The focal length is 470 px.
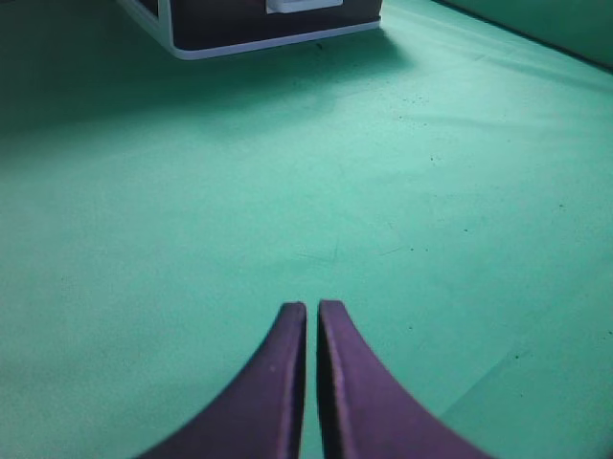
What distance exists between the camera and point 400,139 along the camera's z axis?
0.495 meters

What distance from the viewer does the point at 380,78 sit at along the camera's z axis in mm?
596

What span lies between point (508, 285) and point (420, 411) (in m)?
0.314

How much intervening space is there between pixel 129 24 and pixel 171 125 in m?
0.246

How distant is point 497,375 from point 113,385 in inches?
9.01

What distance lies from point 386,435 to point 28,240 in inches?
13.25

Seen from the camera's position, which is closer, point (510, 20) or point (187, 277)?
point (187, 277)

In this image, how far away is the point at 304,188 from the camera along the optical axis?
413 millimetres

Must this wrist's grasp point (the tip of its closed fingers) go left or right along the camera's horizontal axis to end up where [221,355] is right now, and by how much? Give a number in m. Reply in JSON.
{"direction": "left", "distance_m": 0.053}

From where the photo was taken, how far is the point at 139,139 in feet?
1.431

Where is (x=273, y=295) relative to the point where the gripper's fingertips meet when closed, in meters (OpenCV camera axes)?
(-0.025, 0.025, 0.202)

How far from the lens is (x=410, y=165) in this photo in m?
0.459

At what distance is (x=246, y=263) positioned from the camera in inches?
13.42

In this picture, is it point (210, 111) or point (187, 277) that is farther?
point (210, 111)

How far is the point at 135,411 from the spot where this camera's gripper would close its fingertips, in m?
0.180

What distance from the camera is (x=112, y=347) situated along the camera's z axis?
0.920 feet

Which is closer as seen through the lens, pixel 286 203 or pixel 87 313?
pixel 87 313

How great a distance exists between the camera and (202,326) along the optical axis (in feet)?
0.978

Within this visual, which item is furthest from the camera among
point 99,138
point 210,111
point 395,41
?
point 395,41

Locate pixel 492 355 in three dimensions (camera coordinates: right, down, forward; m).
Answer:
(0.121, 0.092, 0.308)

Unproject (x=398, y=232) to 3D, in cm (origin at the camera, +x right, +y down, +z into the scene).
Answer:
(7.6, 1.6, 38.5)

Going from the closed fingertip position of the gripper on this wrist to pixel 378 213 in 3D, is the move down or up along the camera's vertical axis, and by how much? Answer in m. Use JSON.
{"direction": "up", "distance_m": 0.032}

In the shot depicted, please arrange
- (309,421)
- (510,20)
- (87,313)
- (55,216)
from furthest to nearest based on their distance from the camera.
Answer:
(510,20) → (55,216) → (87,313) → (309,421)

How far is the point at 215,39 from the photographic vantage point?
578 millimetres

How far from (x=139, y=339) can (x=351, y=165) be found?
0.816ft

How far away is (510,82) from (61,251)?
0.573m

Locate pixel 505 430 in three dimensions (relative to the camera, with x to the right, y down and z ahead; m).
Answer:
(0.113, 0.124, 0.271)
